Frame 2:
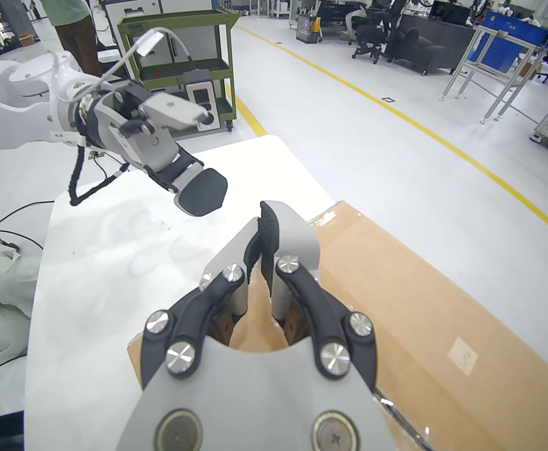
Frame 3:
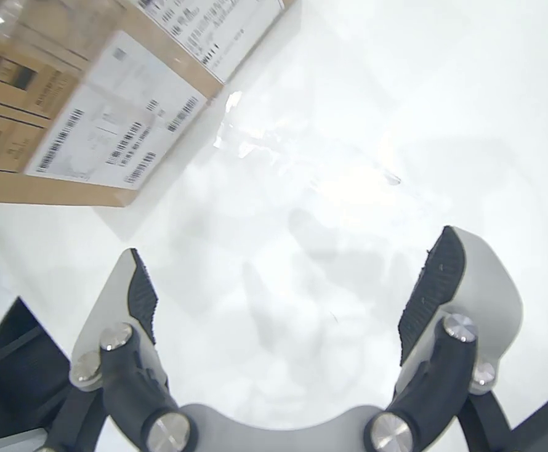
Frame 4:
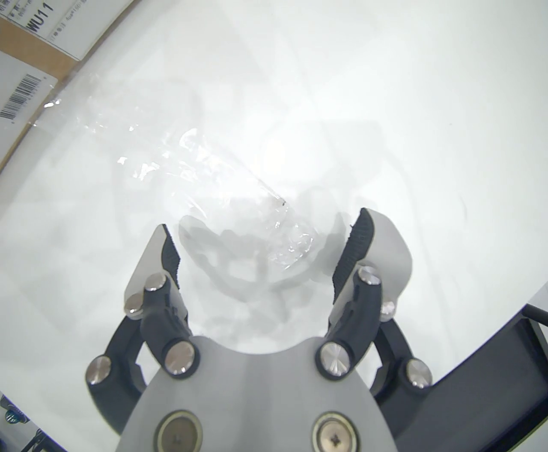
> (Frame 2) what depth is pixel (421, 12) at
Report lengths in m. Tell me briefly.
Roughly 2.27 m from the viewpoint.
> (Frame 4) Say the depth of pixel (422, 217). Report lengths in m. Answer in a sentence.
I'd say 0.13 m.
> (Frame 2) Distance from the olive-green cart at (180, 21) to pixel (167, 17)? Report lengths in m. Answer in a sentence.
I'd say 0.18 m.
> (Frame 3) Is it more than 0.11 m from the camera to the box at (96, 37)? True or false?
true
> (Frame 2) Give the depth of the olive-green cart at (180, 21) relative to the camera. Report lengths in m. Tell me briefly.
1.08 m, roughly.
